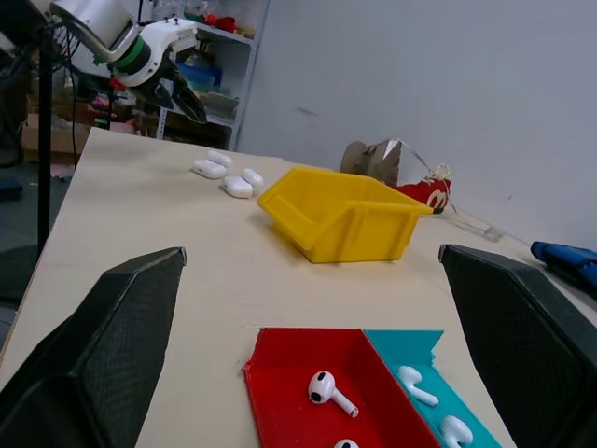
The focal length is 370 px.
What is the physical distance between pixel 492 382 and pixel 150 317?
7.4cm

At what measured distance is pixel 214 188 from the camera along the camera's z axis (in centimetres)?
55.4

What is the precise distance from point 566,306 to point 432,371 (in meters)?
0.237

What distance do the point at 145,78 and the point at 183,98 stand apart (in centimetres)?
6.4

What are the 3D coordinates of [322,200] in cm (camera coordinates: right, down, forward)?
(3.8, -3.3, 49.9)

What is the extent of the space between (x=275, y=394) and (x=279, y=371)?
0.062 ft

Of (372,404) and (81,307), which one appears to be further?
(372,404)

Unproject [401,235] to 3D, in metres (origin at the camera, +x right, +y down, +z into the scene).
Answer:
(0.131, 0.014, 0.443)

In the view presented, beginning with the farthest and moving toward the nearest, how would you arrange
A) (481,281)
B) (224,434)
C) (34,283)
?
(34,283) > (224,434) > (481,281)

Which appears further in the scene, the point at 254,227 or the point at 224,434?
the point at 254,227

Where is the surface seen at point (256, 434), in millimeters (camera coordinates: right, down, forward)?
(-20, 112, 191)

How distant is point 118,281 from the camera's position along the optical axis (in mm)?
70

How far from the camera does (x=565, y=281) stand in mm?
608

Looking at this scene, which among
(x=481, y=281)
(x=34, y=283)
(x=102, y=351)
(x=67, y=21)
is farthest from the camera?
(x=67, y=21)

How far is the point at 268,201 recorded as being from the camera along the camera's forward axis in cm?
44.4

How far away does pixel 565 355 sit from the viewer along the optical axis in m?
0.058

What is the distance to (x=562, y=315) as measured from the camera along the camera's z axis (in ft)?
0.202

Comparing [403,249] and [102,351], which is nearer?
[102,351]

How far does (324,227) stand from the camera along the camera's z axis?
0.380m

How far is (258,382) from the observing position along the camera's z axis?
22.0 cm

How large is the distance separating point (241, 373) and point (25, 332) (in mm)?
132

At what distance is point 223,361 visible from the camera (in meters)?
0.234

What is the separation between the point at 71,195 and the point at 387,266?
0.380 meters
